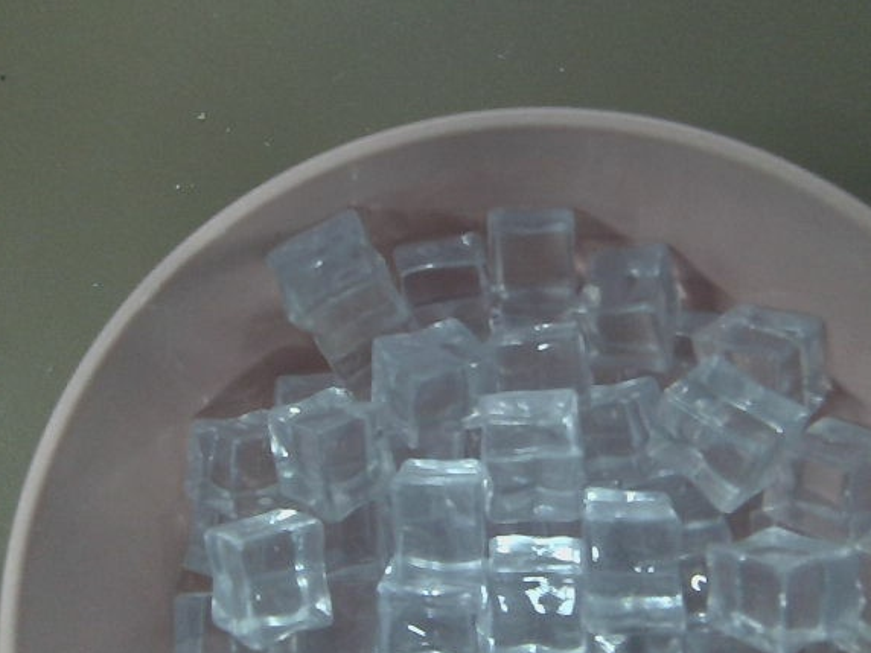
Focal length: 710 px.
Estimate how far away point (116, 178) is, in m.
0.240
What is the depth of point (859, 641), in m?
0.149
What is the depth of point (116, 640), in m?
0.155
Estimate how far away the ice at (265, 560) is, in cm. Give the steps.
True size ≈ 2.9 cm
Endpoints: (261, 515), (275, 643)
Size in pixels = √((275 − 261)² + (643 − 515)²) = 129 px
Depth = focal length × true size / size in pixels = 710 × 2.9 / 129 = 16.0 cm
